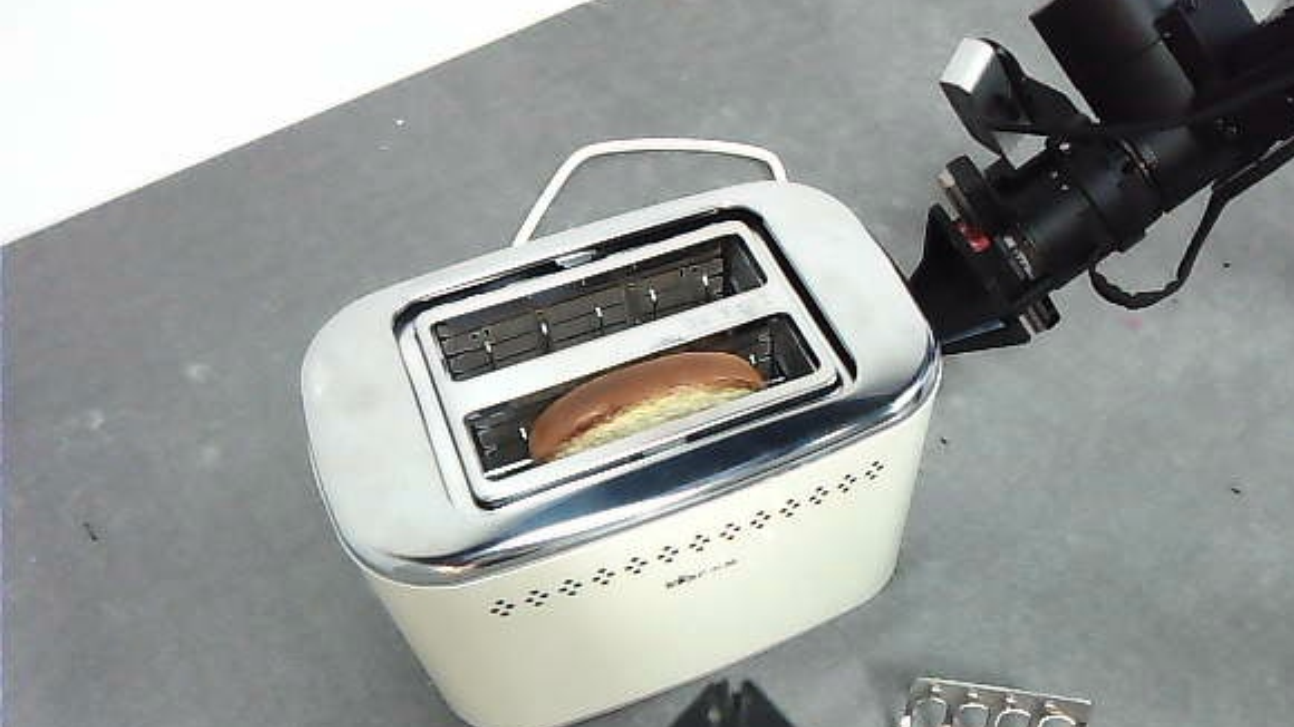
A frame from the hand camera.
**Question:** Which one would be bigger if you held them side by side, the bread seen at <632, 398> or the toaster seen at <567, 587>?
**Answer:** toaster

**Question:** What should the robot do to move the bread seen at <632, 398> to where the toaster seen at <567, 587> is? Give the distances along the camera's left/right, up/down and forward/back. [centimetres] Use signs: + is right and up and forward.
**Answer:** (-2.3, -7.3, -1.5)

